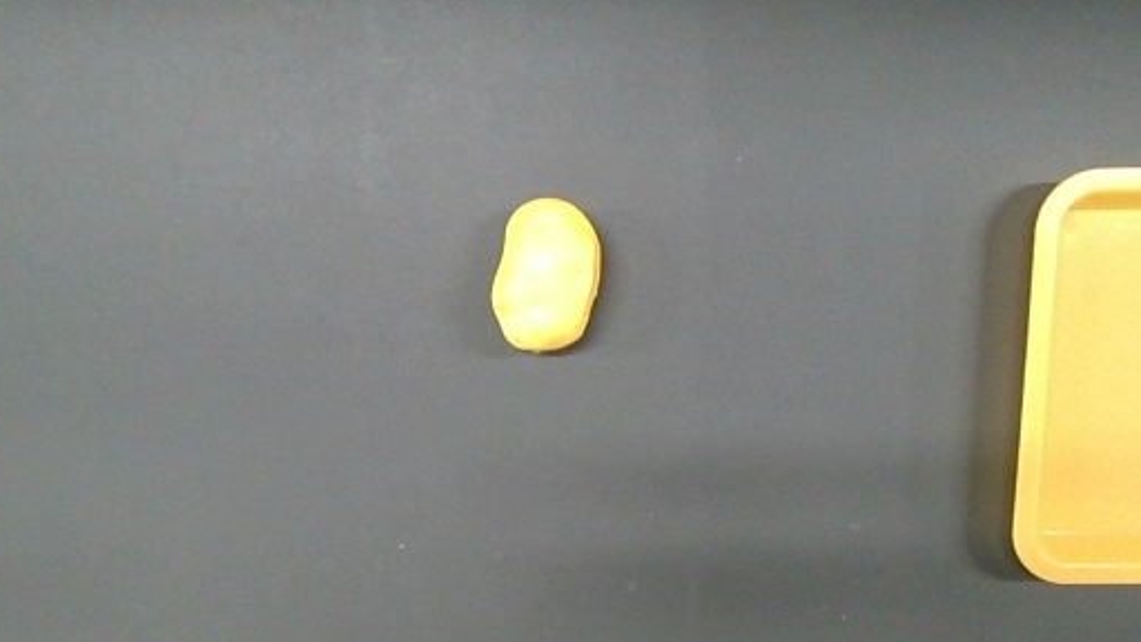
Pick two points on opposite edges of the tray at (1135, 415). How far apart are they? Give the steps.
Actual size: about 26.2 cm
Edge pixels: (1133, 170), (1133, 580)
Size in the image = 580 - 170 = 410 px
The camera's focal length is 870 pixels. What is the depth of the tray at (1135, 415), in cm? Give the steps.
Depth = focal length * actual size / size in the image = 870 * 26.2 / 410 = 55.6 cm
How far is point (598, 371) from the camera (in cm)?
57.7
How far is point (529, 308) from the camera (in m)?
0.523
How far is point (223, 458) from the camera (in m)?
0.592
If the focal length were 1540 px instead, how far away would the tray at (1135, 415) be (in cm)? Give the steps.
Depth = focal length * actual size / size in the image = 1540 * 26.2 / 410 = 98.4 cm
